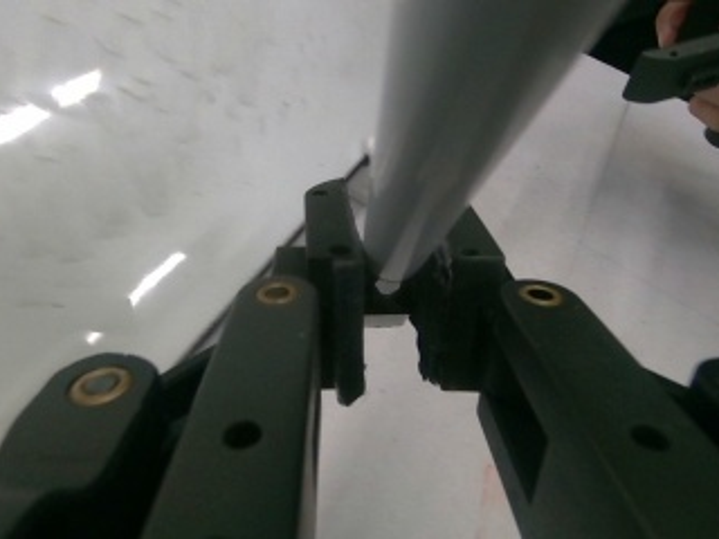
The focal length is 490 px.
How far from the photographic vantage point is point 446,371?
0.091 metres

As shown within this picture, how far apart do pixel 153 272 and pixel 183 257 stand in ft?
0.038

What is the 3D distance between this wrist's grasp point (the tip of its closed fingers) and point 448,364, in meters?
0.031

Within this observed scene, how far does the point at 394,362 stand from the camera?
0.207m

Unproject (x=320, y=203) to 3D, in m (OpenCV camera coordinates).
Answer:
(-0.008, -0.014, 0.105)

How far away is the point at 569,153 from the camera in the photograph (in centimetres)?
34.3

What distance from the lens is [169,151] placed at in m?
0.157

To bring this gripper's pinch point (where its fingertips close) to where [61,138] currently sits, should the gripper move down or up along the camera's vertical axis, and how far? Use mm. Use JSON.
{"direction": "up", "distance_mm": 32}

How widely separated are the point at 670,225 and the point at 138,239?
0.326 m

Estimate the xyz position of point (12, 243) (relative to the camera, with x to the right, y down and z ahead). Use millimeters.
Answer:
(-88, -7, 121)

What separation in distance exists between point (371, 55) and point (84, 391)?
0.228 meters

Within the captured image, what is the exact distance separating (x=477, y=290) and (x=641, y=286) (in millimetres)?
238

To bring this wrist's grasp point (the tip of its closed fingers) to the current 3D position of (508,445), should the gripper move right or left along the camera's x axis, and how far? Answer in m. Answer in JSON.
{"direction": "right", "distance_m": 0.021}

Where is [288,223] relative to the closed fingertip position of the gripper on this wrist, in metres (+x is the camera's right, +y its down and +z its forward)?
(-0.030, -0.014, 0.085)

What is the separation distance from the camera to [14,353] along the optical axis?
0.391 feet

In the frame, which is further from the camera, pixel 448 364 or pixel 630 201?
pixel 630 201

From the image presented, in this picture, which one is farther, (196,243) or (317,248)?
(196,243)

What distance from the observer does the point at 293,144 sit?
19.9 cm

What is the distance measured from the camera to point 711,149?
409mm

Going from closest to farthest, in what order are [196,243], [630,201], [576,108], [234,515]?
[234,515]
[196,243]
[630,201]
[576,108]

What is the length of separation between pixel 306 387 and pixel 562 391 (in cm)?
3.1

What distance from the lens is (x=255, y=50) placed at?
0.190 m

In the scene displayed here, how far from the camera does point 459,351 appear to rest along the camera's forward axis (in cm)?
9.0

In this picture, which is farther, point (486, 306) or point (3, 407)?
point (3, 407)

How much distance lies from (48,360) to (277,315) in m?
0.087

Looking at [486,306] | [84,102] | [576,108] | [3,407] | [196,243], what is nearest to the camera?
[486,306]

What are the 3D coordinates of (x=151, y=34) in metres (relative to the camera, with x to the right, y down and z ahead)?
(-0.068, -0.077, 0.157)
